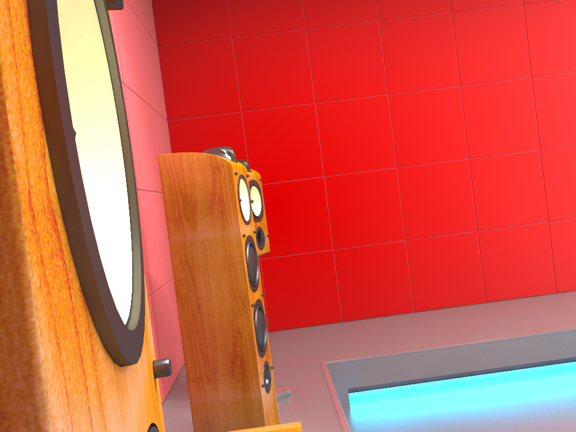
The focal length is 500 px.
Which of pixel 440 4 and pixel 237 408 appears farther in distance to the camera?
pixel 440 4

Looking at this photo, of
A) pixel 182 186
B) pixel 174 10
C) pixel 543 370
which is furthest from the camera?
pixel 174 10

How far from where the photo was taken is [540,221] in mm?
3438

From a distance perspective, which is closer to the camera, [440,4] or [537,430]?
[537,430]

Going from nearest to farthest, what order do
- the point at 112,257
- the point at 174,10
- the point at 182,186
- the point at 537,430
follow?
the point at 112,257, the point at 182,186, the point at 537,430, the point at 174,10

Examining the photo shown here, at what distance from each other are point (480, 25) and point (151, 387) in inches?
146

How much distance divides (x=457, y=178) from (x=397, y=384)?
145 centimetres

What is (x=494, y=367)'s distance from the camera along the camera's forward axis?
8.63 feet

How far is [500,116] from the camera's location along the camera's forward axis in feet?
11.2

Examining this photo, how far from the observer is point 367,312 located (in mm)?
3407

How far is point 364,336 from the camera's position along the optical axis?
299cm

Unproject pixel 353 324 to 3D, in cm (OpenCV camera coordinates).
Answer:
(43, 72, 331)

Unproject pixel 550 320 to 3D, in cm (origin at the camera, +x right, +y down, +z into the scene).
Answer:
(150, 59, 284)

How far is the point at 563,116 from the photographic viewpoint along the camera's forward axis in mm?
3432

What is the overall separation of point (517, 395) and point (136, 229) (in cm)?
272

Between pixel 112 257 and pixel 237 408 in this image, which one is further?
pixel 237 408

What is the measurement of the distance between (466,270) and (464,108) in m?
1.11

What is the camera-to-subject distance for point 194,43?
10.9 ft

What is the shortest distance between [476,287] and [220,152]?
2.49 meters

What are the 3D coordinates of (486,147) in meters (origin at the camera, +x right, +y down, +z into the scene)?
(1.36, -0.47, 3.42)

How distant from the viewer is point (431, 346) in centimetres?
263

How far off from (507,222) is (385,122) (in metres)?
1.09

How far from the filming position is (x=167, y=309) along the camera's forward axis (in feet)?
8.65
